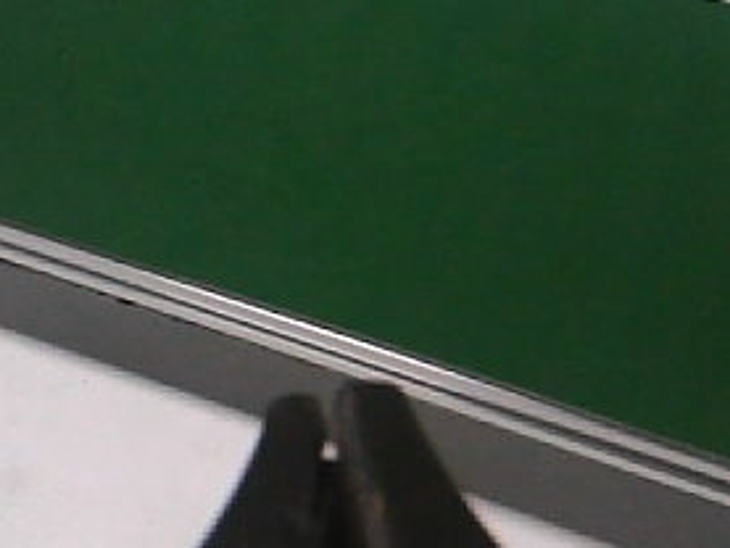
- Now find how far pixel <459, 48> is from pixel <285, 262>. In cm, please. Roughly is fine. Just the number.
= 9
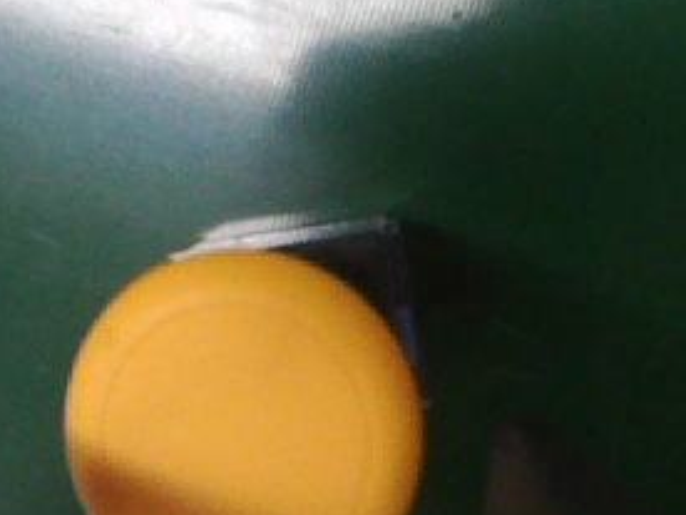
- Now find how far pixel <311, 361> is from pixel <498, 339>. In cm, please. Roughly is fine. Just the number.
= 9
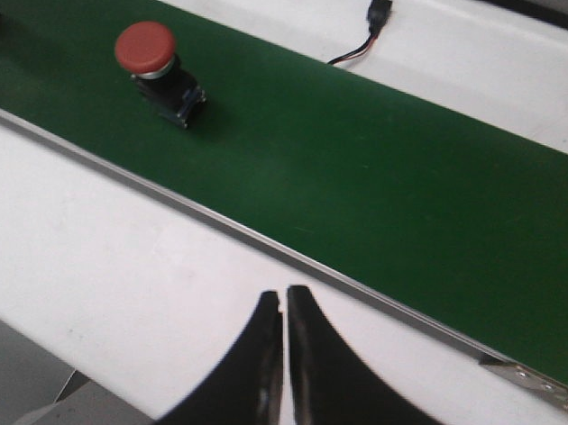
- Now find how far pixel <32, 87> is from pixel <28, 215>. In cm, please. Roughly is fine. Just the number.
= 11
